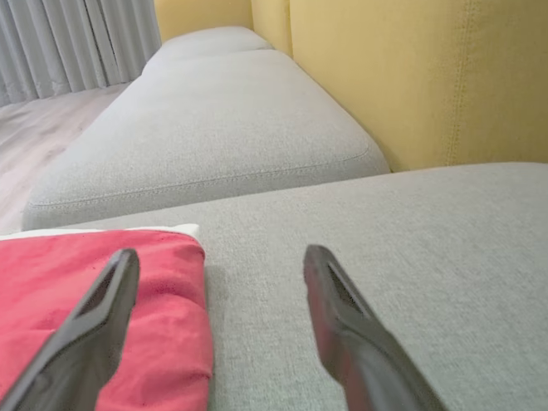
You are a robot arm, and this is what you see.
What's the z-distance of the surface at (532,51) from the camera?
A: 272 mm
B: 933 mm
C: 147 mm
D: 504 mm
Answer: D
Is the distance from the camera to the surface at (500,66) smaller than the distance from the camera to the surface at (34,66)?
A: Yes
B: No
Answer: A
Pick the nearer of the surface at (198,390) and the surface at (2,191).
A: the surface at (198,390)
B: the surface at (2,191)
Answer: A
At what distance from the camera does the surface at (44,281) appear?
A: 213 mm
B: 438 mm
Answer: A
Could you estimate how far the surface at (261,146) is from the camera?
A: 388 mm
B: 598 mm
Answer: B
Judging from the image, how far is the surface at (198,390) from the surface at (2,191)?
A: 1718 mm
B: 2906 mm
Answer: A
